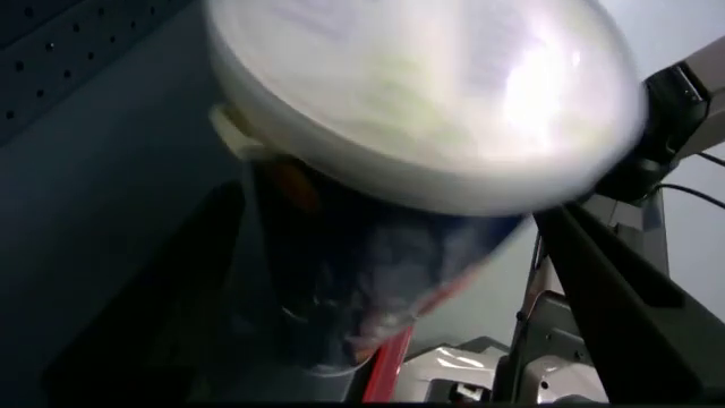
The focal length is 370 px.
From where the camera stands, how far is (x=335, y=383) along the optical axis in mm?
215

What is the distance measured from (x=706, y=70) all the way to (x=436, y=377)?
0.816m

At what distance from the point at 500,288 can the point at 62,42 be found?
1.318 meters

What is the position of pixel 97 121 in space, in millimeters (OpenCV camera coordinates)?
(-201, -68, 283)

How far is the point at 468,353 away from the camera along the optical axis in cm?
98.7

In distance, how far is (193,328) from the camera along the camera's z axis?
3.42 inches

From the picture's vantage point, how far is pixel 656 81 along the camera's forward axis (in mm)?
401

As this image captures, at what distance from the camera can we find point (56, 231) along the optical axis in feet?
0.773

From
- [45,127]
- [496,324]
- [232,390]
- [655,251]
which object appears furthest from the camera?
[496,324]

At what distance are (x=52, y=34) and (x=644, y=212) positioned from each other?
63.6 cm

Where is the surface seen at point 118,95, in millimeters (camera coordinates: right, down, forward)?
(-196, -93, 300)

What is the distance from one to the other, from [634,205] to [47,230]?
1.985ft

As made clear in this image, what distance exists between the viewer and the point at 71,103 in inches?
11.35

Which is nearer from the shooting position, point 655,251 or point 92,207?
point 92,207

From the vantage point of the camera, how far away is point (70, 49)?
282 millimetres

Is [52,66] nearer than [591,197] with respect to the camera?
Yes

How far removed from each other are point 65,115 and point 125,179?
0.080 m

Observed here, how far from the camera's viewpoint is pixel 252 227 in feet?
0.845

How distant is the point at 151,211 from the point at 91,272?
0.166ft

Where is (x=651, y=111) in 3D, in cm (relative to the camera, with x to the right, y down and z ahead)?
(31.8, -10.9, 40.3)

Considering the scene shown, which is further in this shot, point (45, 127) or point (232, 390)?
point (45, 127)

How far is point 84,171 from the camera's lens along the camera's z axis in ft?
0.852

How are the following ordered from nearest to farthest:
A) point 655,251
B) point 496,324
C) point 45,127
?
point 45,127 → point 655,251 → point 496,324
